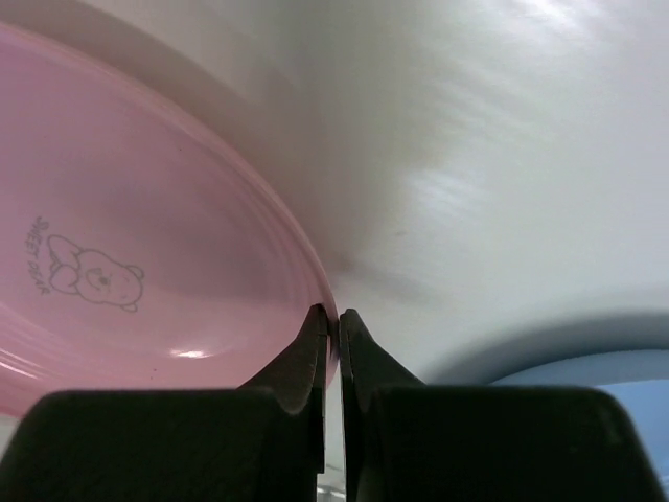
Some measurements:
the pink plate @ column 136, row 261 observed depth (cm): 14.9
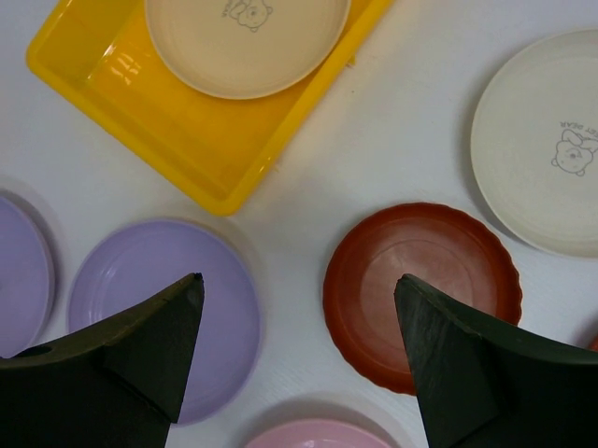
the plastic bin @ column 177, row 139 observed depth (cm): 37.5
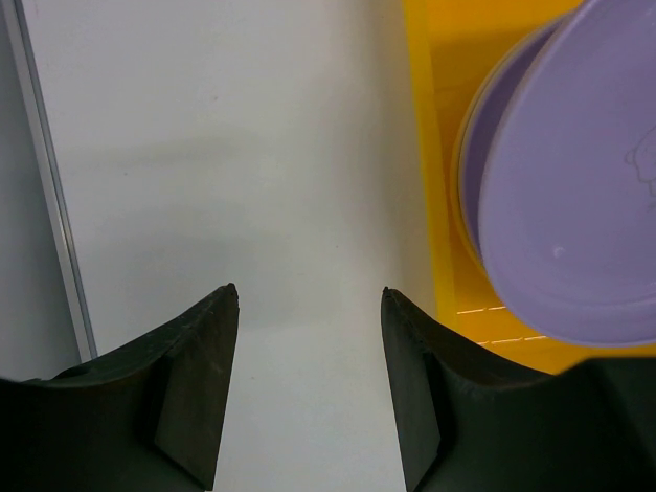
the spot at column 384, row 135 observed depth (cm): 29.7
